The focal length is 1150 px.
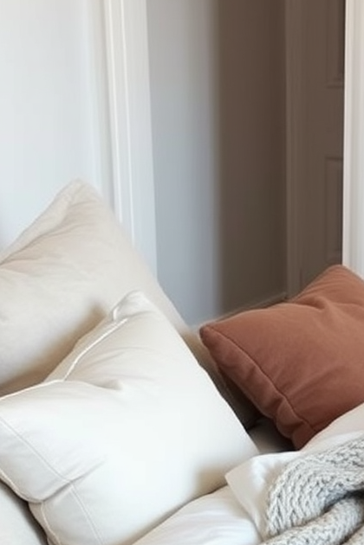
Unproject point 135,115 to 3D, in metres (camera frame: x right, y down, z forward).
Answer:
(-0.13, -0.45, 3.35)

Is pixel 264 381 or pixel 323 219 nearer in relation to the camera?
pixel 264 381

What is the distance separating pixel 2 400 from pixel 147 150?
1.99m

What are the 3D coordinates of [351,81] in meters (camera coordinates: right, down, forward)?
(0.44, -0.49, 2.98)

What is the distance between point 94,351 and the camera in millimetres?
1755

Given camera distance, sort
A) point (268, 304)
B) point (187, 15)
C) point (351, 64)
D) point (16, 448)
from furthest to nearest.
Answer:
point (268, 304), point (187, 15), point (351, 64), point (16, 448)

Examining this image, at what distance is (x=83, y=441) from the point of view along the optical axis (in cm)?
152

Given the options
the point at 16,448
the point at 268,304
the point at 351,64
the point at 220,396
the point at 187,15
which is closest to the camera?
the point at 16,448

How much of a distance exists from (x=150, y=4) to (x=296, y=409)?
2320mm

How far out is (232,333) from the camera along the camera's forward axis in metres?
2.01

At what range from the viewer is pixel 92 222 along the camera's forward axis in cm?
220

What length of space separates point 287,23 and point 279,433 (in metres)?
2.92

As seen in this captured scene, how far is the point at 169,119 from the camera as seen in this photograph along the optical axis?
4.07m

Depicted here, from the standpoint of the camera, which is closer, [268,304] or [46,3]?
[46,3]

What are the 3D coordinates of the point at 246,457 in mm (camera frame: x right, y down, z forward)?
(99, 285, 1756)

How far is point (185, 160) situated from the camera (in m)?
4.19

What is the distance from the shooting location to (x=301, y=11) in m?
4.64

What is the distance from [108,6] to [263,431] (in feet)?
5.26

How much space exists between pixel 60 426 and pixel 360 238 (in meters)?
1.69

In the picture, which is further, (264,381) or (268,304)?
(268,304)

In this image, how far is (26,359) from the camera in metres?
1.86

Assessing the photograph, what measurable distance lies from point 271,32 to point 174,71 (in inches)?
28.3

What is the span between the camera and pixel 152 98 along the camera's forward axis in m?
3.99
